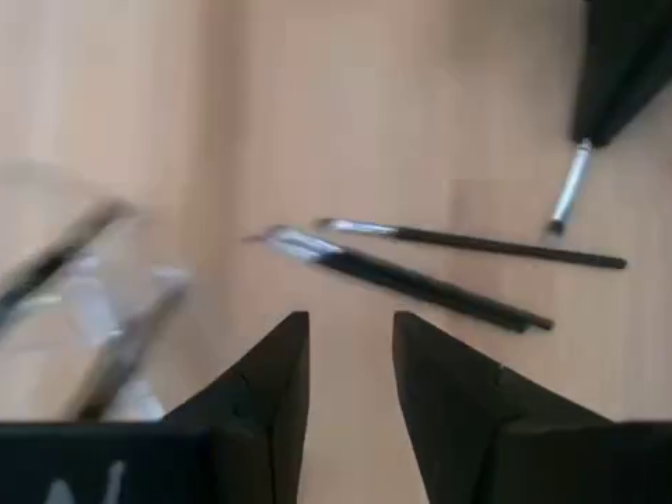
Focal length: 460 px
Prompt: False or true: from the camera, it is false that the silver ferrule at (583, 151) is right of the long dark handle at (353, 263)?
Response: false

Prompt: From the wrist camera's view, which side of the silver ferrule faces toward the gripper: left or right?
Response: left

